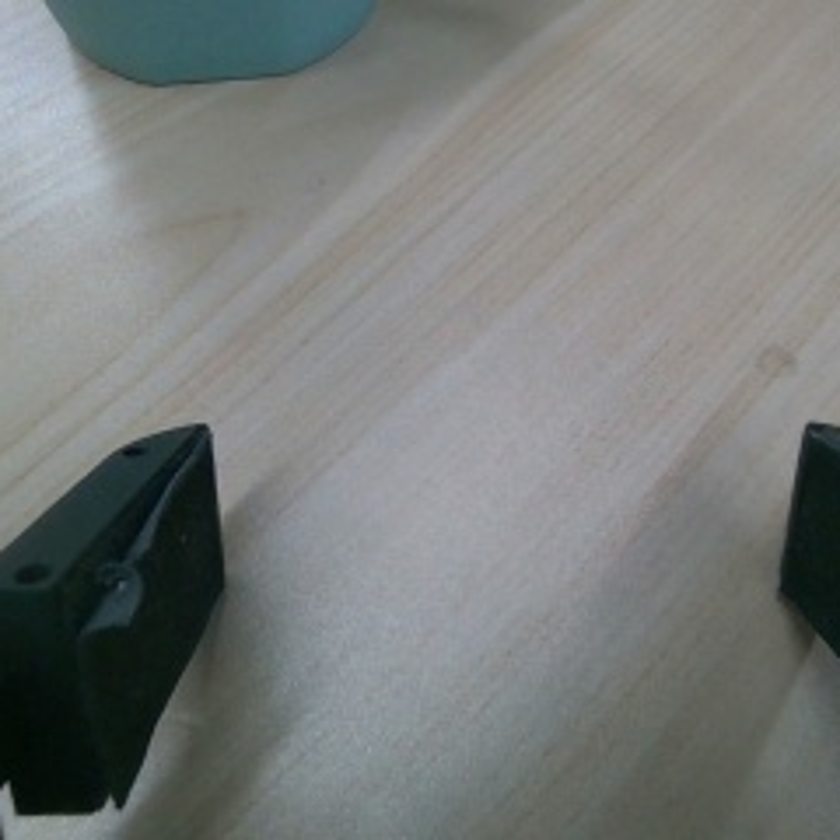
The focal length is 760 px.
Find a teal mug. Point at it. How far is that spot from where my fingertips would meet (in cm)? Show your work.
Where the fingertips would meet: at (495, 470), depth: about 11.4 cm
Teal mug: at (166, 43), depth: about 14.4 cm
Ahead = object depth - fingertip depth = 14.4 - 11.4 = 3.0 cm
Right of the fingertips: about -6.0 cm
Down from the fingertips: about -7.9 cm
Straight-line distance = sqrt(ahead^2 + right^2 + down^2) = sqrt(3.0^2 + (-6.0)^2 + (-7.9)^2) = 10.4 cm
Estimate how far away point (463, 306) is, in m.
0.126
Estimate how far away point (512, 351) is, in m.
0.122
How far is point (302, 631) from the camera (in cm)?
10.1
